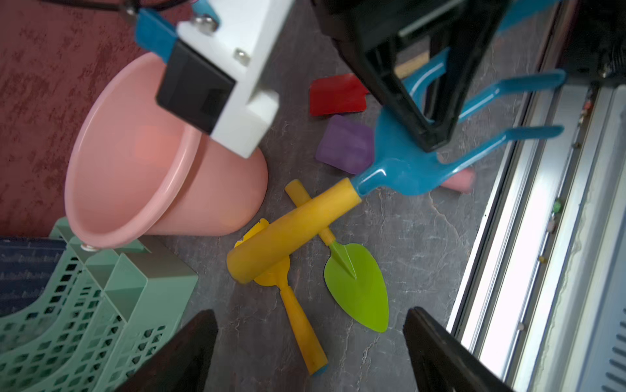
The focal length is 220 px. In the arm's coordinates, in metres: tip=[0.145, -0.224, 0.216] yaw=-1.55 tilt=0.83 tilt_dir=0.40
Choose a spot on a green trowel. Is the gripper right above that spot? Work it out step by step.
Green trowel: pixel (353, 275)
Where the gripper would land: (372, 283)
Gap right in the picture ≈ -0.025 m
Gap up in the picture ≈ 0.008 m
Picture right, in the arm's axes = (cos(yaw), sin(yaw)) = (cos(-1.55), sin(-1.55)) = (0.021, -1.000)
Picture up, in the arm's axes = (-sin(yaw), cos(yaw)) = (1.000, 0.021)
Move = gap right · picture right + gap up · picture up = -0.025 · (0.021, -1.000) + 0.008 · (1.000, 0.021) = (0.007, 0.025) m
New position = tip + move = (0.145, -0.224) + (0.007, 0.025) = (0.152, -0.199) m
Length of the move = √(0.007² + 0.025²) = 0.026 m
Lined up (within 0.02 m)? 0.026 ≥ 0.02, so no
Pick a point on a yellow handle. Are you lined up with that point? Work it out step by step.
Yellow handle: pixel (296, 227)
Where the gripper would land: (372, 283)
Gap right in the picture ≈ -0.021 m
Gap up in the picture ≈ 0.042 m
Picture right, in the arm's axes = (cos(yaw), sin(yaw)) = (cos(-1.55), sin(-1.55)) = (0.021, -1.000)
Picture up, in the arm's axes = (-sin(yaw), cos(yaw)) = (1.000, 0.021)
Move = gap right · picture right + gap up · picture up = -0.021 · (0.021, -1.000) + 0.042 · (1.000, 0.021) = (0.042, 0.022) m
New position = tip + move = (0.145, -0.224) + (0.042, 0.022) = (0.187, -0.202) m
Length of the move = √(0.042² + 0.022²) = 0.047 m
Lined up (within 0.02 m)? 0.047 ≥ 0.02, so no
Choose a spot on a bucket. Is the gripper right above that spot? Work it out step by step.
Bucket: pixel (153, 178)
Where the gripper would land: (372, 283)
Gap right in the picture ≈ -0.308 m
Gap up in the picture ≈ 0.141 m
Picture right, in the arm's axes = (cos(yaw), sin(yaw)) = (cos(-1.55), sin(-1.55)) = (0.021, -1.000)
Picture up, in the arm's axes = (-sin(yaw), cos(yaw)) = (1.000, 0.021)
Move = gap right · picture right + gap up · picture up = -0.308 · (0.021, -1.000) + 0.141 · (1.000, 0.021) = (0.135, 0.311) m
New position = tip + move = (0.145, -0.224) + (0.135, 0.311) = (0.280, 0.087) m
Length of the move = √(0.135² + 0.311²) = 0.339 m
Lined up (within 0.02 m)? 0.339 ≥ 0.02, so no
